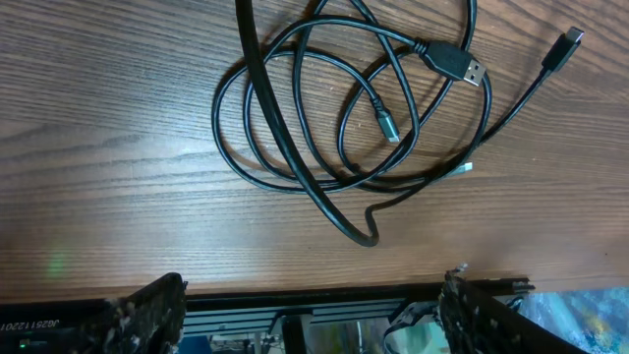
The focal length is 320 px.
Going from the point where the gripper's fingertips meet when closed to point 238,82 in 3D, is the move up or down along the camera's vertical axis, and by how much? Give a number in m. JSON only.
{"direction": "up", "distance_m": 0.091}

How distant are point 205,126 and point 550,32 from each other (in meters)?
0.24

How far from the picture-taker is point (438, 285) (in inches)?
17.74

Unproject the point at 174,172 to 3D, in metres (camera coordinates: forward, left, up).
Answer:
(0.228, 0.101, 0.004)

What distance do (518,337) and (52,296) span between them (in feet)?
1.24

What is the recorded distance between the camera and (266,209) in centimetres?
27.7

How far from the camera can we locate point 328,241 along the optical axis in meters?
0.33

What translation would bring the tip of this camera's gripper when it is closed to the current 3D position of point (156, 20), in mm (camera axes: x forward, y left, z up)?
(66, 80, 114)

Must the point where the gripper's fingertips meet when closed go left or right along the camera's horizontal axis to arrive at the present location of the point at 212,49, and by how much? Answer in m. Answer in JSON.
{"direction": "left", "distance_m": 0.056}

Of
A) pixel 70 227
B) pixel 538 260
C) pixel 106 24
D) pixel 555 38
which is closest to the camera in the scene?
pixel 106 24

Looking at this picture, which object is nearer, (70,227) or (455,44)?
(455,44)

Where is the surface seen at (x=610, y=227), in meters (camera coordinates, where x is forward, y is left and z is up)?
(0.455, -0.425, -0.072)

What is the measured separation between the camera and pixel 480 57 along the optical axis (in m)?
0.22

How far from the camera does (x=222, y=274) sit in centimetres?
33.0

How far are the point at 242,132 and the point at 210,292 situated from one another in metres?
0.21

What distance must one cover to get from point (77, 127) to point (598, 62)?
1.206ft

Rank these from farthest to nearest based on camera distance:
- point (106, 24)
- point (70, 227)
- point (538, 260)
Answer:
point (538, 260), point (70, 227), point (106, 24)

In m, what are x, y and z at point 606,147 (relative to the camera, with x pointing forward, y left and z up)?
(0.318, -0.293, 0.031)

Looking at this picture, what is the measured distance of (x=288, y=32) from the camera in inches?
6.69

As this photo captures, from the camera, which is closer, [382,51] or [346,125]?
[382,51]

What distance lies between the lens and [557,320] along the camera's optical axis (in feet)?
2.83

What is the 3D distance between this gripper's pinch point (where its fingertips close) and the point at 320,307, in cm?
31.7

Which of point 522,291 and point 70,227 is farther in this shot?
point 522,291

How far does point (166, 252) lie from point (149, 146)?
0.12 meters

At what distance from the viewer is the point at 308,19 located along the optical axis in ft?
0.55

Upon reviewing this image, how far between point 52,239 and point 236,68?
204 mm

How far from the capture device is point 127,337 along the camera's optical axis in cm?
6.9
